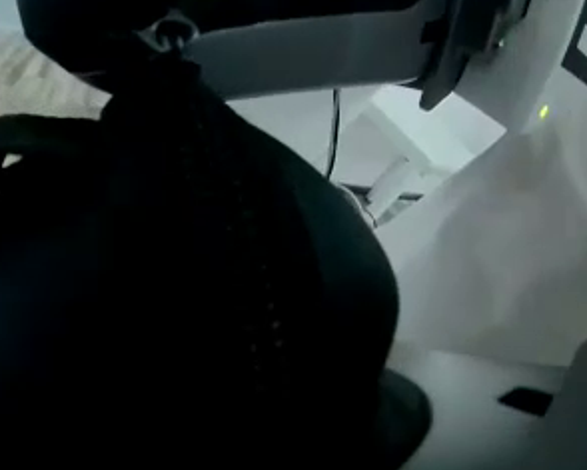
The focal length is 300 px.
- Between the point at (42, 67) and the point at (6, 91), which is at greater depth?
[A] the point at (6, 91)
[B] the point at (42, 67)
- B
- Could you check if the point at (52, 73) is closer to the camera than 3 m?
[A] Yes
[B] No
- A
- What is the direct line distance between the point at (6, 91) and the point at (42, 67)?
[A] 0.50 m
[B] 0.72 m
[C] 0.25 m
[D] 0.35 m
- A
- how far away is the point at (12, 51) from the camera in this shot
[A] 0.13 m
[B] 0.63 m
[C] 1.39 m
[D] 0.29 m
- C
